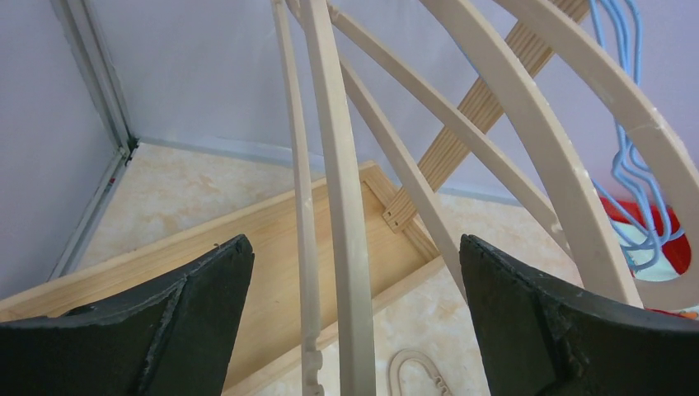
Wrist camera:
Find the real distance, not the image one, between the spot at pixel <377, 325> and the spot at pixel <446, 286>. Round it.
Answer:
About 6 inches
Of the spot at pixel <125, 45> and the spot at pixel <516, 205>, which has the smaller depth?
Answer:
The spot at pixel <125, 45>
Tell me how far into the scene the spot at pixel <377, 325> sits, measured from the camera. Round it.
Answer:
About 22 inches
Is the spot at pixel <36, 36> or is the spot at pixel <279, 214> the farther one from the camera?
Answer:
The spot at pixel <279, 214>
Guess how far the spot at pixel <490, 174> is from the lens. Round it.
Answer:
About 29 inches
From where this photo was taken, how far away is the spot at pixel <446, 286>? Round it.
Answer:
About 24 inches
